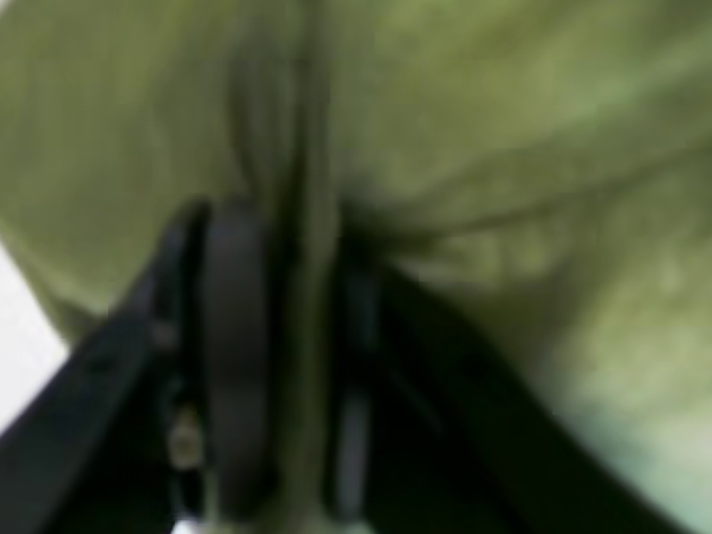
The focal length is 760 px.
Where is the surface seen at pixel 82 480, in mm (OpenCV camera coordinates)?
(-24, 19, 65)

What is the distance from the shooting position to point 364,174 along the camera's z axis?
131 mm

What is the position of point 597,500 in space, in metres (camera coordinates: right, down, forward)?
(0.020, 0.020, 0.066)

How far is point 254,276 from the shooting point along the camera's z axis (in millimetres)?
94

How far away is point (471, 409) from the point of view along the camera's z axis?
0.076 metres

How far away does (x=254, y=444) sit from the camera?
0.308 ft

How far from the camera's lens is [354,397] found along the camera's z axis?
91 millimetres

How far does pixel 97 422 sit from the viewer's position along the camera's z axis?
2.83 inches

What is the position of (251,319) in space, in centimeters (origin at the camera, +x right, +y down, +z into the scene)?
(-1.3, 0.6, 9.2)

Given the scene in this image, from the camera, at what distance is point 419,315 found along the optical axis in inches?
3.65

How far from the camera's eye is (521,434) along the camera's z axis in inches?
2.88

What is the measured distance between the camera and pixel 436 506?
77 mm
